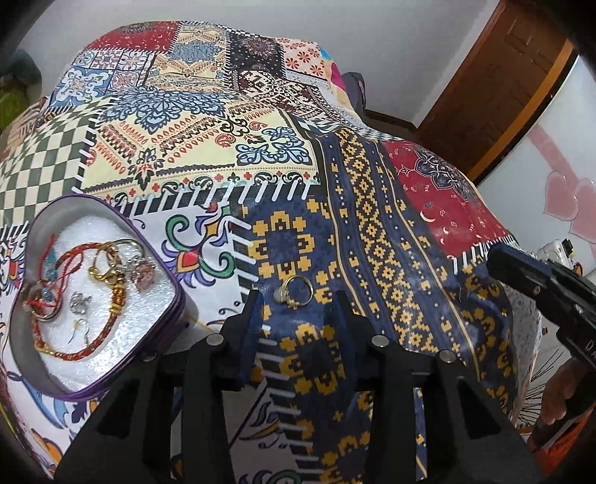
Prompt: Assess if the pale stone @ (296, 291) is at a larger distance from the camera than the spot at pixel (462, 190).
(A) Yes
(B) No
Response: B

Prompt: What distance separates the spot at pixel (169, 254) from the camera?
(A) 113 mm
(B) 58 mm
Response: A

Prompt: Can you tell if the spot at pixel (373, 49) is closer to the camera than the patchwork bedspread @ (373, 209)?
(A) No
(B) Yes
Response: A

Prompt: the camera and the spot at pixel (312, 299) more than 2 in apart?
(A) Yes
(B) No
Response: A

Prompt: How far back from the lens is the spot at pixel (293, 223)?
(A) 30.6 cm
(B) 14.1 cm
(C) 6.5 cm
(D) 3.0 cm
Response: B

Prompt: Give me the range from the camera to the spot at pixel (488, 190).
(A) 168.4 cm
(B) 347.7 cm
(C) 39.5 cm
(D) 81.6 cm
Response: D

